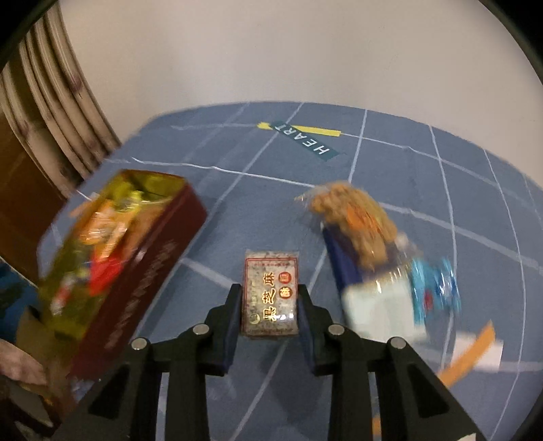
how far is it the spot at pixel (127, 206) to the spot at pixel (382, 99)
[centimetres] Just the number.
43.7

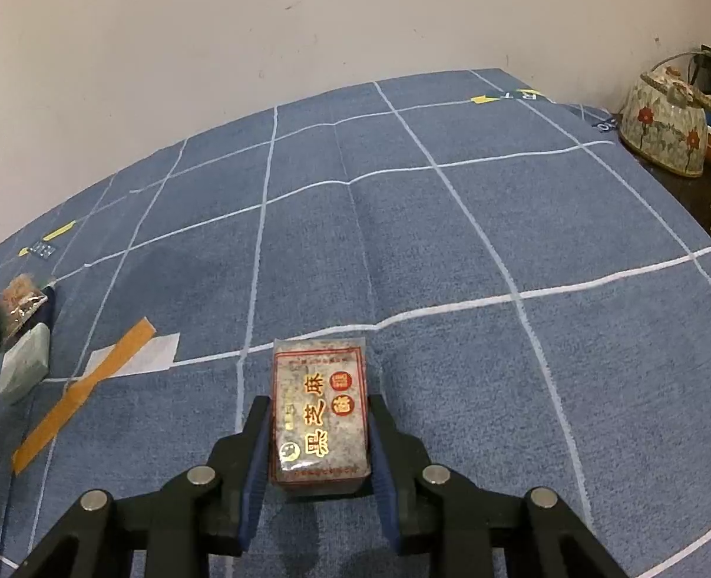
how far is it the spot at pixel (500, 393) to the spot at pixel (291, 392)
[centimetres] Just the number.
7.5

